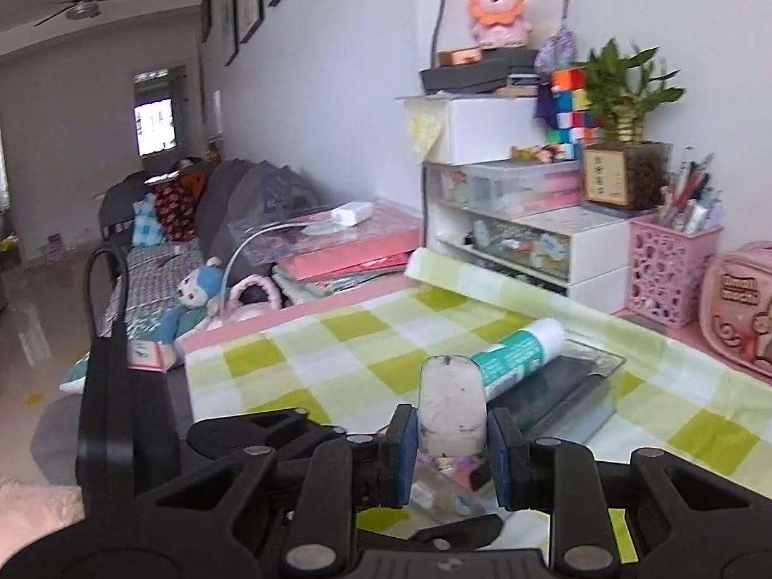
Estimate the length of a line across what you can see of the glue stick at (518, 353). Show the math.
Real size ~ 2.8 cm
Opposite edges: (508, 335), (530, 374)
Apparent size = sqrt((530 - 508)**2 + (374 - 335)**2) = 45 px
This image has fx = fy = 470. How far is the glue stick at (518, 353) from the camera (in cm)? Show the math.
Distance from the camera = focal length * real size / apparent size = 470 * 2.8 / 45 = 29.2 cm
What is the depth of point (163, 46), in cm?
342.9
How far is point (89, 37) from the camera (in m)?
2.915
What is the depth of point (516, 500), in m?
0.098
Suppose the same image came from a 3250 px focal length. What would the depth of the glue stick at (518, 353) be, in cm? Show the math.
Distance from the camera = focal length * real size / apparent size = 3250 * 2.8 / 45 = 202.2 cm
